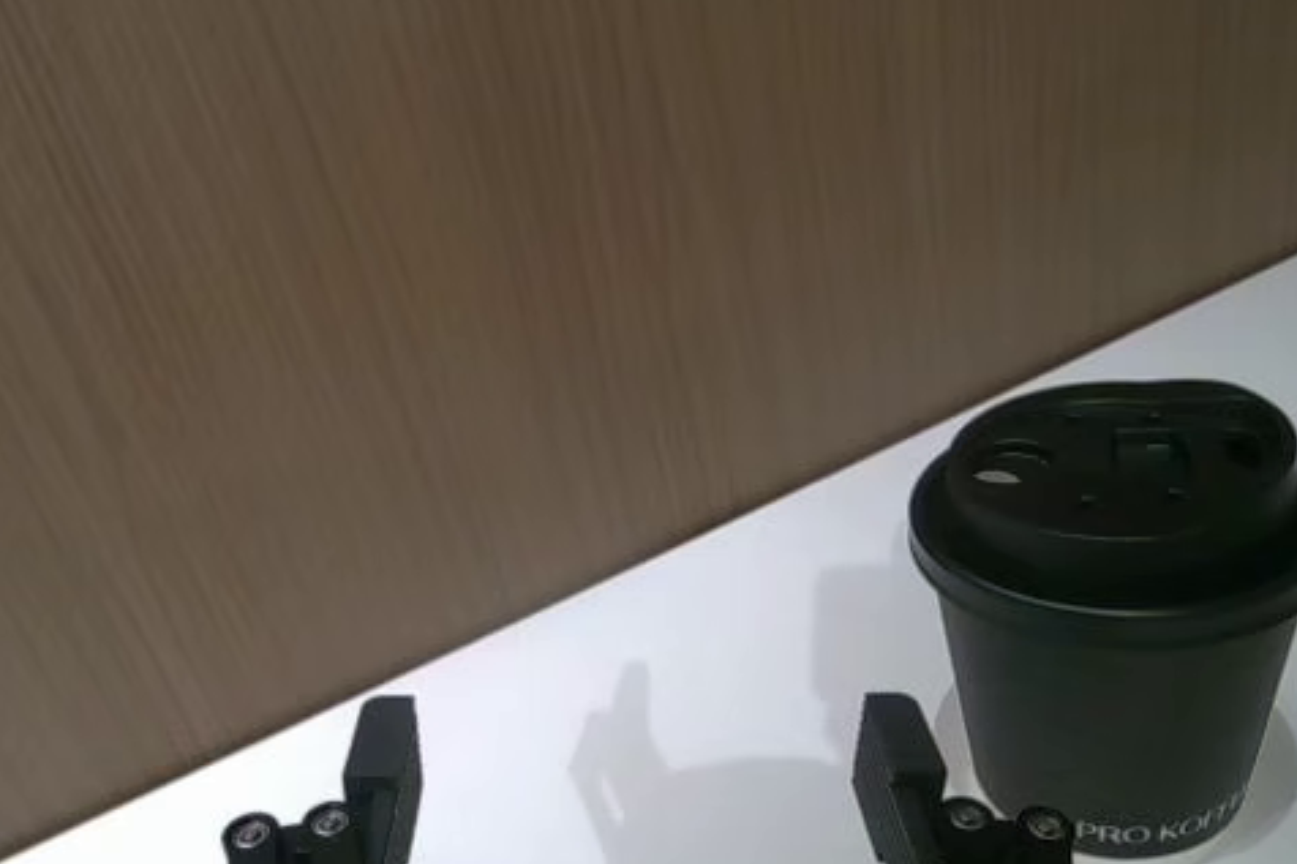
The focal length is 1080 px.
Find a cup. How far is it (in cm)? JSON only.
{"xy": [1123, 617], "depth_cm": 20.4}
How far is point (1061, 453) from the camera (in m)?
0.232
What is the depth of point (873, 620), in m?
0.377
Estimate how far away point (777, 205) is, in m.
0.411
